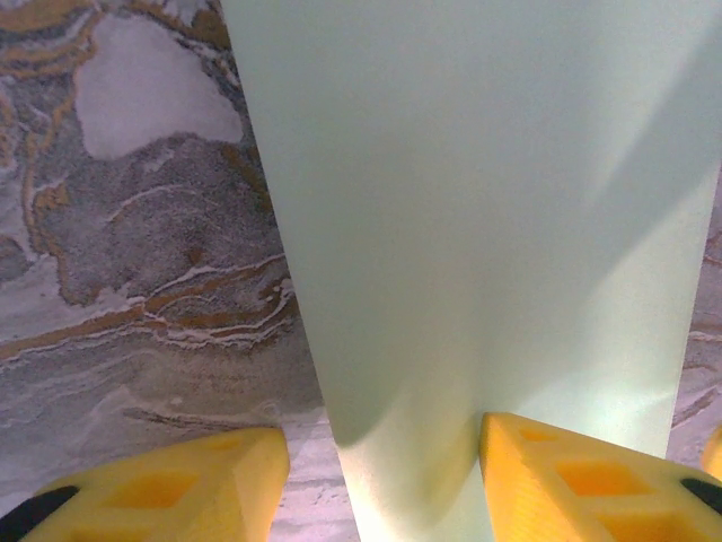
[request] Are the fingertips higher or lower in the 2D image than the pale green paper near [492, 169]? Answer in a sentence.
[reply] In the 2D image, the fingertips appear lower than the pale green paper near [492, 169].
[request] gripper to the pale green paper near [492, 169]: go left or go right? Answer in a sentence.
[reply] With the gripper as reference, the pale green paper near [492, 169] sits to the right.
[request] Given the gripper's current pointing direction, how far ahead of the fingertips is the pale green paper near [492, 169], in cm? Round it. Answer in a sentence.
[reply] The pale green paper near [492, 169] lies ahead of the gripper tips, along the gripper axis, by 1 cm.
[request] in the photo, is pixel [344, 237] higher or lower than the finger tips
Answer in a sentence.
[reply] In the photo, pixel [344, 237] appears higher than the finger tips.
